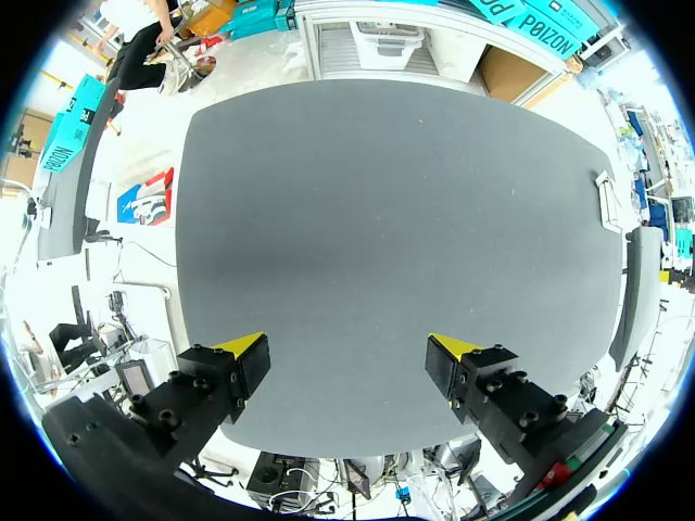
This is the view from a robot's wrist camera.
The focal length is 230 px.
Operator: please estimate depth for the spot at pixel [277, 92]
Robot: Approx. 312 millimetres
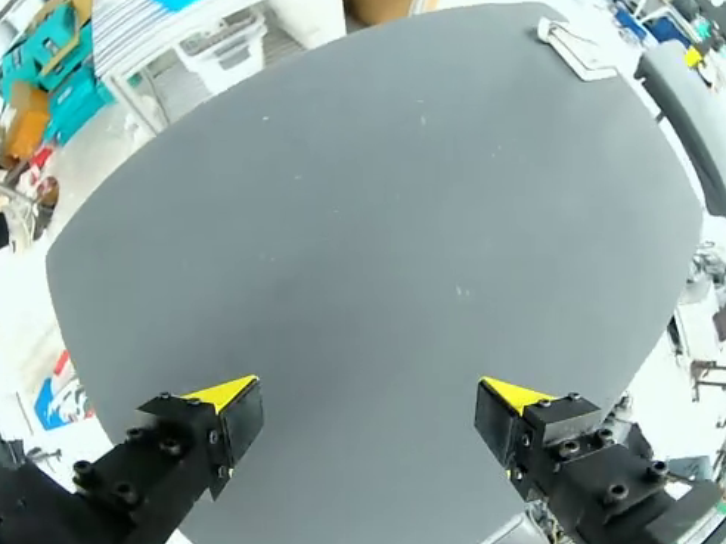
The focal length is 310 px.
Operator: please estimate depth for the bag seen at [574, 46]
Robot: Approx. 407 millimetres
